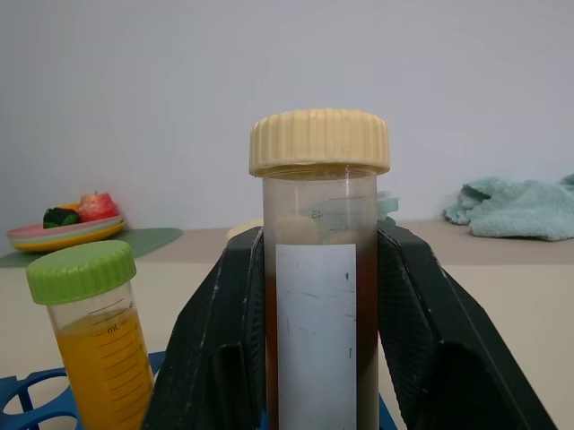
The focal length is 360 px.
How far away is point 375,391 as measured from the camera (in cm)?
8.4

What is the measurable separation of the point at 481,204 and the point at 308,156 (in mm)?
491

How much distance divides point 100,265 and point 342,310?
9.1cm

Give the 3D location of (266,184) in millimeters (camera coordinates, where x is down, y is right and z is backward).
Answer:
(-7, -5, -85)

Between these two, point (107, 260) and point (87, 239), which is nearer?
point (107, 260)

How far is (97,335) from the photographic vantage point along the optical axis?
0.129 metres

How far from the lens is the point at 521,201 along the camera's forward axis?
1.463 feet

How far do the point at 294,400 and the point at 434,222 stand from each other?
1.665ft

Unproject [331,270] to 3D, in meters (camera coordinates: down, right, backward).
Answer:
(0.011, 0.010, -0.075)

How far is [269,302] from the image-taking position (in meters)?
0.083

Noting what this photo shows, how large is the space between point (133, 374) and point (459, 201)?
509 mm

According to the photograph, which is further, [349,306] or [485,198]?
[485,198]

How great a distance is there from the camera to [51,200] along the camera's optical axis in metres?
0.809

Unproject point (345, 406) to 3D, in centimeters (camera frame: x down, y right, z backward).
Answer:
(4.1, 1.3, -7.7)

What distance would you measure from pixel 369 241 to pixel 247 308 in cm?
3.3

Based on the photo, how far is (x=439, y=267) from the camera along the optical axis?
0.231 ft

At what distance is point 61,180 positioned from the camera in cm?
79.0

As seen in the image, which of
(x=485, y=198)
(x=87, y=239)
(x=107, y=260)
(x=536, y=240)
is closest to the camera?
(x=107, y=260)

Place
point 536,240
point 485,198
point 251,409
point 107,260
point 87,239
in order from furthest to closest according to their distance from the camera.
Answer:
point 87,239
point 485,198
point 536,240
point 107,260
point 251,409

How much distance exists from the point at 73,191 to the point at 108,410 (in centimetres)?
77.3

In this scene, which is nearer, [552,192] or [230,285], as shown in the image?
[230,285]

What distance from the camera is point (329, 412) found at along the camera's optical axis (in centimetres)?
7.6

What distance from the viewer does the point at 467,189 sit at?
51.0 cm
